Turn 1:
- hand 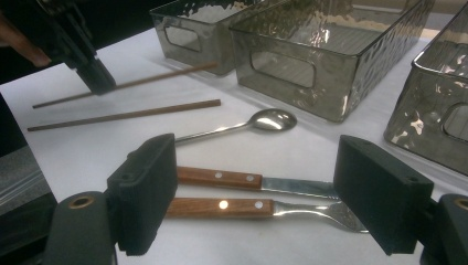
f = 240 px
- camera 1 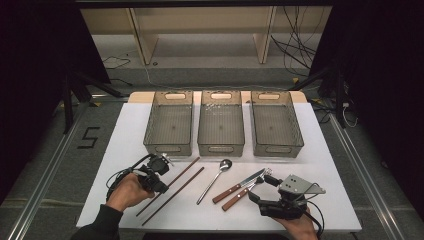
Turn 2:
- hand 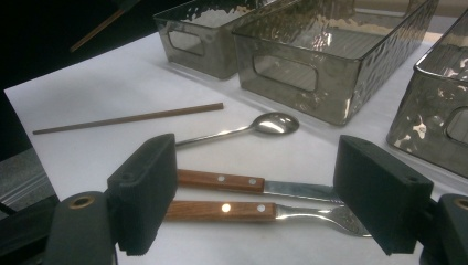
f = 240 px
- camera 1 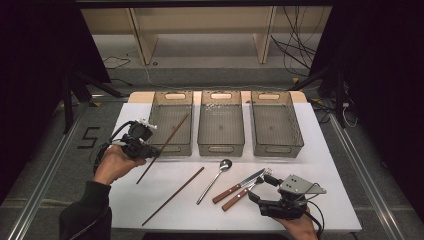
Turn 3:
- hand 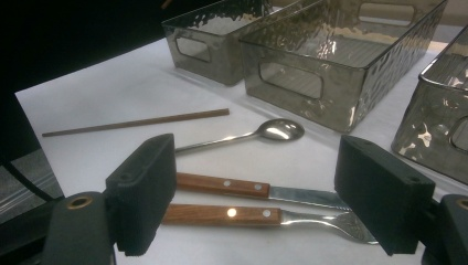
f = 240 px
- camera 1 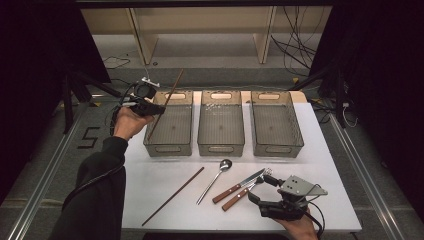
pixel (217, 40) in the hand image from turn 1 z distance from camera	0.314 metres
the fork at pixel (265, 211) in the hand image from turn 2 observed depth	0.177 metres
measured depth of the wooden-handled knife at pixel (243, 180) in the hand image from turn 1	0.201 metres
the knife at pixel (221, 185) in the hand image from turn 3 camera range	0.211 metres
